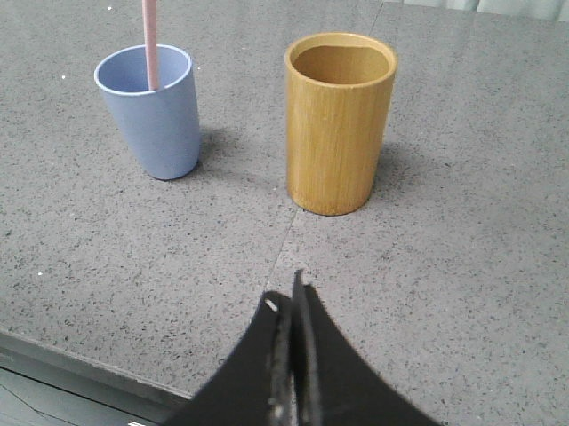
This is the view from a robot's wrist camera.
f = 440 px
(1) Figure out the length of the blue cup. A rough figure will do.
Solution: 119 mm.
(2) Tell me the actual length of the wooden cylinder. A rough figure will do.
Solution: 149 mm.
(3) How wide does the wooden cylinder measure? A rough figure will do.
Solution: 77 mm.
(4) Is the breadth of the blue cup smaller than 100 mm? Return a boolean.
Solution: True
